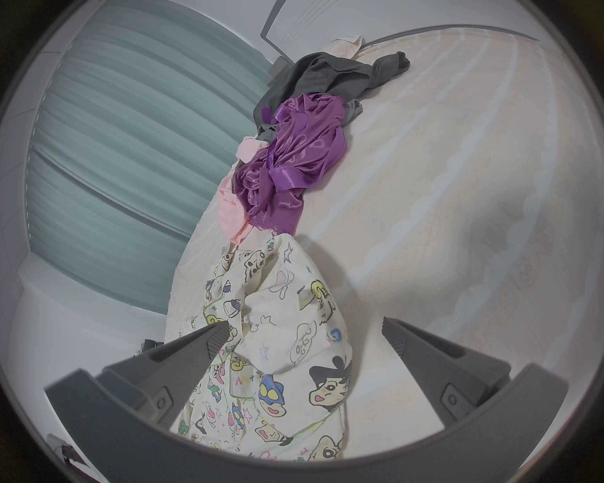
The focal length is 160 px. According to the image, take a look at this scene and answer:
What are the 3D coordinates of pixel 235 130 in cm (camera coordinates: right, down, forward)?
(-54.4, -91.5, 112.9)

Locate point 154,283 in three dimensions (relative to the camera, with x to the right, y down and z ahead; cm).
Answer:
(-183.5, 51.2, 156.3)

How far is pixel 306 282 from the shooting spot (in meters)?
0.16

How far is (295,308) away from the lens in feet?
0.52

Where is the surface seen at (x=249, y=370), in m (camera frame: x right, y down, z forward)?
(-0.069, 0.170, 0.177)

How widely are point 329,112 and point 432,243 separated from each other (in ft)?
0.81

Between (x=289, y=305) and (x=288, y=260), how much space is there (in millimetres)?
49

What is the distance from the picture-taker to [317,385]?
97 mm

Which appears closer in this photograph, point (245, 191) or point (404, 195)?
point (404, 195)

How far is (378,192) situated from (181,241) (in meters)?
1.86

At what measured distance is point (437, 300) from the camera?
89 millimetres

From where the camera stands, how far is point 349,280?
0.15 metres

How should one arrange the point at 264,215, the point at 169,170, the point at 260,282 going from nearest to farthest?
the point at 260,282 → the point at 264,215 → the point at 169,170

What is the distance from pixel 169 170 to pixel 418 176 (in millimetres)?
1650

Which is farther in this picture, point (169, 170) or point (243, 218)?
point (169, 170)

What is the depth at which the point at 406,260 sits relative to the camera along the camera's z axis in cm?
11.6

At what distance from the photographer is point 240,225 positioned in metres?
0.33

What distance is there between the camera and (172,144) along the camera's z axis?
0.98m

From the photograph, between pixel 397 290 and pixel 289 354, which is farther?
pixel 289 354

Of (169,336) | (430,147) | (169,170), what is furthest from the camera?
(169,170)

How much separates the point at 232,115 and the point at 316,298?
4.946ft

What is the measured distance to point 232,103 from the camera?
1018mm

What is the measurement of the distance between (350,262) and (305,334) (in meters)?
0.08
